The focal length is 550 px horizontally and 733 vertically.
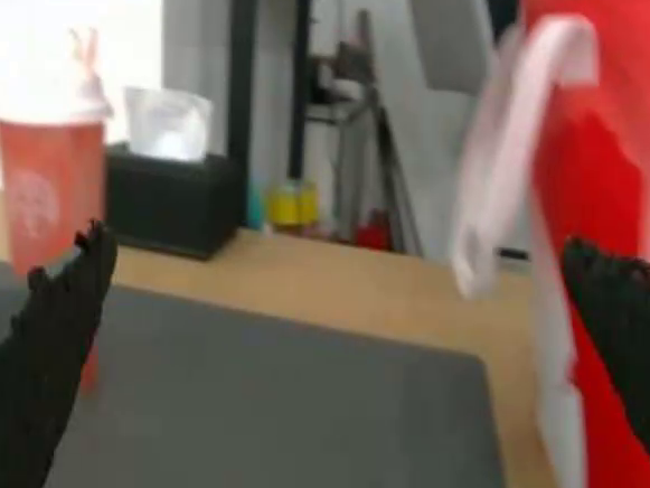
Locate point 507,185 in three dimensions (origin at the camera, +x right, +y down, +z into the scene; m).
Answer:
(0.093, -0.023, 0.283)

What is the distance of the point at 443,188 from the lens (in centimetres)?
288.6

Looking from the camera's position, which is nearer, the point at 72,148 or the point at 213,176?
the point at 72,148

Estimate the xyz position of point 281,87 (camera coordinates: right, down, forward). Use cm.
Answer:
(-11.3, -29.5, 136.5)

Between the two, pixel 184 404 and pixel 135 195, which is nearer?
pixel 184 404

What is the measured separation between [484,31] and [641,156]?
1462 millimetres

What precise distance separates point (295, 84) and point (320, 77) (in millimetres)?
641

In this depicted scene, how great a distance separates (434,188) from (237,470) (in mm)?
2605

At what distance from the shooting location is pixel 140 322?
562 millimetres

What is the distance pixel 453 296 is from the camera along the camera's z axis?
70.5 cm

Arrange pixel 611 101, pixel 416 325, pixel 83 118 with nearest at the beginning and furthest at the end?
1. pixel 611 101
2. pixel 83 118
3. pixel 416 325

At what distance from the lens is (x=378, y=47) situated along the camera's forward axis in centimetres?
279.5

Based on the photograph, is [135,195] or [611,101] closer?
[611,101]

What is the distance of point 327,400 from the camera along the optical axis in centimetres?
47.8

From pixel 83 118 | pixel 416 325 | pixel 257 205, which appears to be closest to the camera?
pixel 83 118

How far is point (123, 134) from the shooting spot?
2.875ft

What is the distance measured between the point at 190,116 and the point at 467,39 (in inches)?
46.40

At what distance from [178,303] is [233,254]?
0.538 ft

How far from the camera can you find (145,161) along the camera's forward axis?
0.73 m

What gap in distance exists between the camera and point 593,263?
120 mm

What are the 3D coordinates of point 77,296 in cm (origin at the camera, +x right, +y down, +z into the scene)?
(-5.0, 0.8, 10.6)

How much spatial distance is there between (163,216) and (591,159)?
1.901 feet

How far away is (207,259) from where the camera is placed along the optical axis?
733mm
